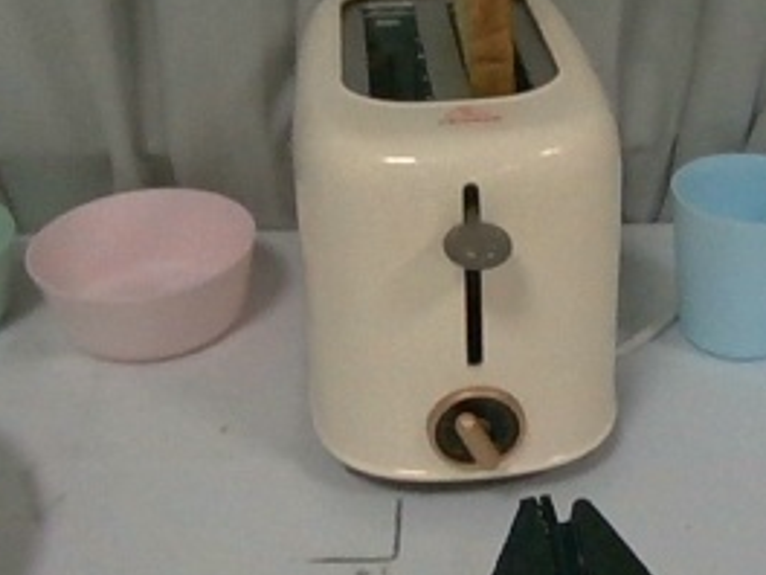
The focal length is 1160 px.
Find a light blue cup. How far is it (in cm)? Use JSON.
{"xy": [752, 257], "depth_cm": 53.5}
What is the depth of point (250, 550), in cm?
46.5
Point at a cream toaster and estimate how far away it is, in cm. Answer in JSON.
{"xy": [456, 268], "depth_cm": 42.8}
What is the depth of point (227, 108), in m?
0.636
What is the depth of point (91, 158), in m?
0.663
